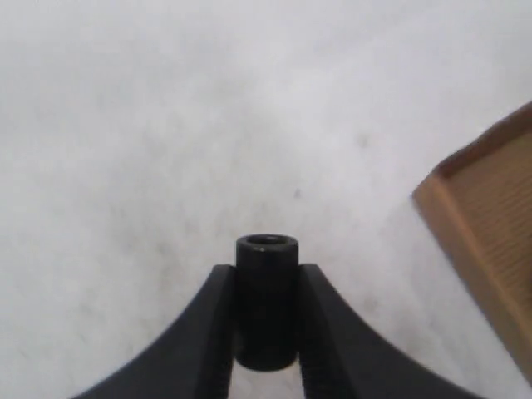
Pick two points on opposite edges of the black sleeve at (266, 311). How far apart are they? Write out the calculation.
Actual span ≈ 3.6 cm
Edge pixels: (266, 234), (266, 371)
Span in the image = 371 - 234 = 137 px
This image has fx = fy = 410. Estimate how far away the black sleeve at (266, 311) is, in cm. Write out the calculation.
Distance from the camera = focal length * actual span / span in the image = 410 * 3.6 / 137 = 10.8 cm
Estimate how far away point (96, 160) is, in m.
0.278
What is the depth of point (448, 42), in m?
0.284
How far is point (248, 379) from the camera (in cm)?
24.8
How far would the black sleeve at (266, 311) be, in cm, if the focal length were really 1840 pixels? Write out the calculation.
Distance from the camera = focal length * actual span / span in the image = 1840 * 3.6 / 137 = 48.4 cm
